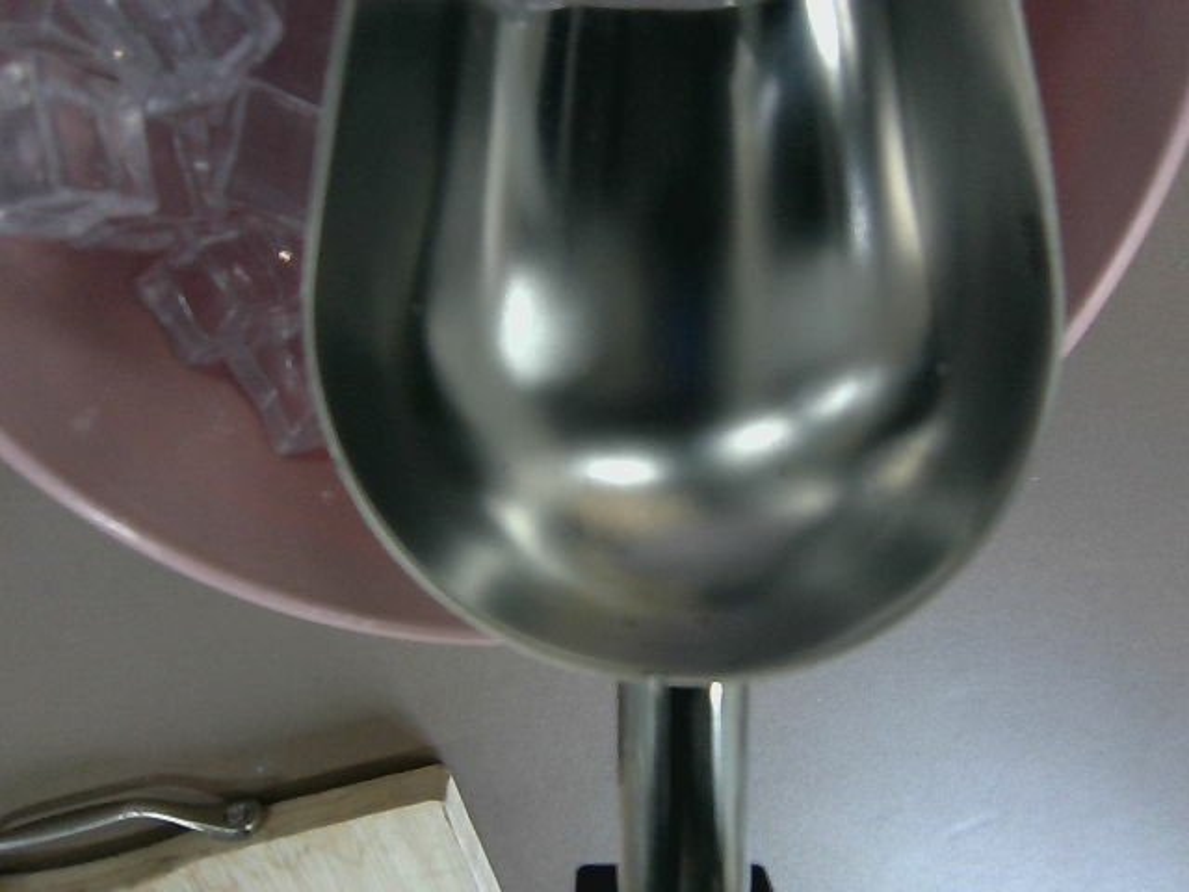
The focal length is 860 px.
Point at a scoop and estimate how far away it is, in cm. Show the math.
Location: (688, 307)
Edge pixels: (331, 445), (1028, 445)
Apparent span = 1028 - 331 = 697 px
Physical span: about 10.0 cm
Distance = focal length * physical span / apparent span = 860 * 10.0 / 697 = 12.3 cm
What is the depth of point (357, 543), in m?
0.161
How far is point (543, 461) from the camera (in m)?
0.128
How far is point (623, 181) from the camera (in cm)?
13.5
